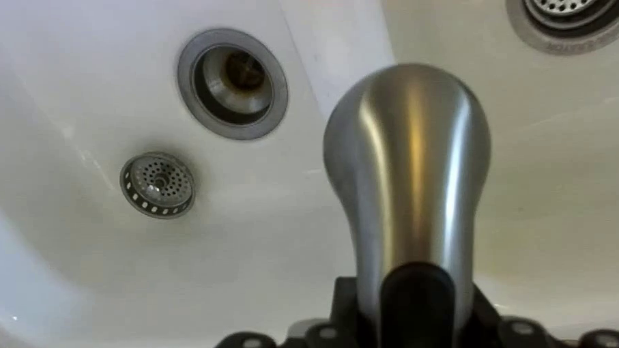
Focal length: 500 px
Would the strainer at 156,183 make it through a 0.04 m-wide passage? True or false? False
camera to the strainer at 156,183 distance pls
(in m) 0.568 m
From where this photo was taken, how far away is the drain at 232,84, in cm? 49.7 cm
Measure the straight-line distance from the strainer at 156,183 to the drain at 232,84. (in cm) 15.0 cm
